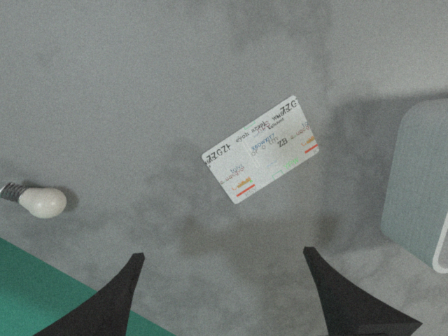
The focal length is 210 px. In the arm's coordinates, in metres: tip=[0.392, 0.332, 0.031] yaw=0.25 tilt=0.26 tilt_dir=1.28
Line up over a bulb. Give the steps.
Bulb: pixel (36, 199)
Going straight down, the gripper lands at: (211, 195)
Offset right in the image ≈ -0.117 m
Offset up in the image ≈ 0.020 m
Image right, in the arm's axes = (cos(yaw), sin(yaw)) = (cos(0.25), sin(0.25)) = (0.969, 0.247)
Image up, in the arm's axes = (-sin(yaw), cos(yaw)) = (-0.247, 0.969)
Move = offset right × image right + offset up × image up = -0.117 × (0.969, 0.247) + 0.020 × (-0.247, 0.969) = (-0.118, -0.010) m
Goal = tip + move = (0.392, 0.332) + (-0.118, -0.010) = (0.274, 0.322) m
Distance to move = √((-0.118)² + (-0.010)²) = 0.118 m
Lined up already (within 0.02 m)? 0.118 ≥ 0.02, so no
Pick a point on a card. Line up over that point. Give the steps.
Card: pixel (262, 150)
Going straight down, the gripper lands at: (211, 195)
Offset right in the image ≈ 0.042 m
Offset up in the image ≈ 0.037 m
Image right, in the arm's axes = (cos(yaw), sin(yaw)) = (cos(0.25), sin(0.25)) = (0.969, 0.247)
Image up, in the arm's axes = (-sin(yaw), cos(yaw)) = (-0.247, 0.969)
Move = offset right × image right + offset up × image up = 0.042 × (0.969, 0.247) + 0.037 × (-0.247, 0.969) = (0.032, 0.046) m
Goal = tip + move = (0.392, 0.332) + (0.032, 0.046) = (0.424, 0.378) m
Distance to move = √(0.032² + 0.046²) = 0.056 m
Lined up already (within 0.02 m)? 0.056 ≥ 0.02, so no
